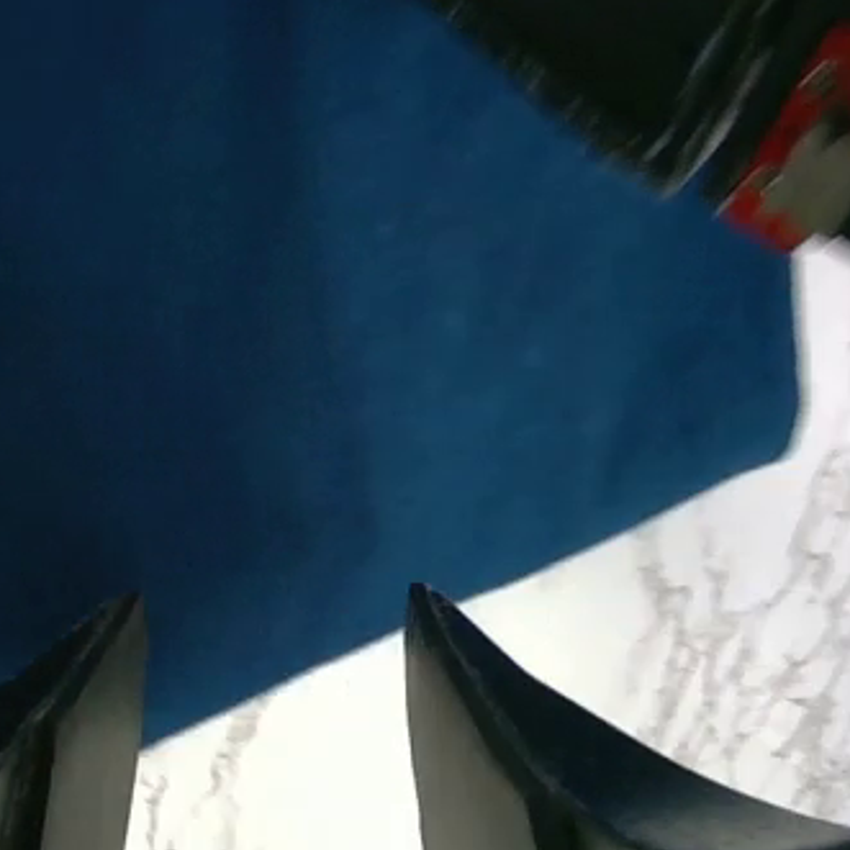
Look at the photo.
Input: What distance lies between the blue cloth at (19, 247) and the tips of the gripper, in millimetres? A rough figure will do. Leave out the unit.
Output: 64
